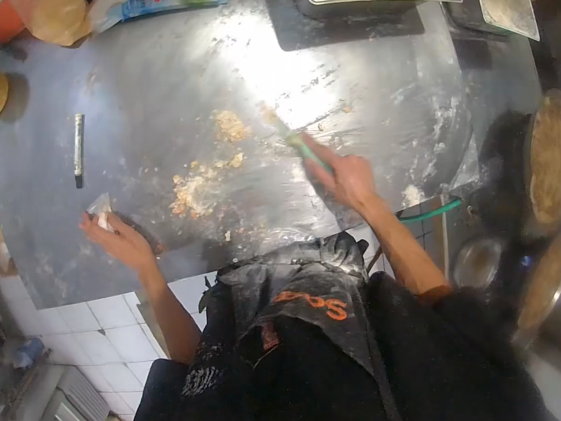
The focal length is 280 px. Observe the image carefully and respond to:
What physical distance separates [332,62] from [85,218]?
1.907ft

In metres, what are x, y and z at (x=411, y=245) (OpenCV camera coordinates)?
(0.200, 0.057, 0.401)

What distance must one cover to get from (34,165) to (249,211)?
0.510m

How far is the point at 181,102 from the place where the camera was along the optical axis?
473mm

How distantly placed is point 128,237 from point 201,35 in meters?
0.403

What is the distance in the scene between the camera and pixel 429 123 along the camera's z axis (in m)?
0.555

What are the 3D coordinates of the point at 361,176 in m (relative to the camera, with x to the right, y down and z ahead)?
(0.137, -0.057, 0.466)

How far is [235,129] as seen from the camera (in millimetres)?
488

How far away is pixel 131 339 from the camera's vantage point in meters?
1.589

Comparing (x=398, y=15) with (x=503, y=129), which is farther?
(x=503, y=129)

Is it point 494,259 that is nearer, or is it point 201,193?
point 201,193

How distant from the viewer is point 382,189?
56.2cm

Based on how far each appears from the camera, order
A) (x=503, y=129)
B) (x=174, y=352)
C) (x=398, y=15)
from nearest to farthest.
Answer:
(x=174, y=352) → (x=398, y=15) → (x=503, y=129)

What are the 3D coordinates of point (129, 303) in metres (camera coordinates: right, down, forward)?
(-0.907, 0.576, 1.471)

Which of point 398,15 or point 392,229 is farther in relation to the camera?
point 398,15

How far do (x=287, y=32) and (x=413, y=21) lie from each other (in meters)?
0.321

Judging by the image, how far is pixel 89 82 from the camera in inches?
16.91

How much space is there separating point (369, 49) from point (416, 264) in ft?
1.429

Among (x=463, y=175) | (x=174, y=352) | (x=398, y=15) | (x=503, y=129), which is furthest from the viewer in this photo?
(x=503, y=129)

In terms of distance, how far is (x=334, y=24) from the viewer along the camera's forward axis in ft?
1.549

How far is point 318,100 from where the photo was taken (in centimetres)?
50.0

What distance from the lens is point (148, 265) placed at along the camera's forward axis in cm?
46.4

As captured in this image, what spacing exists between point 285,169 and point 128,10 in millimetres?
443
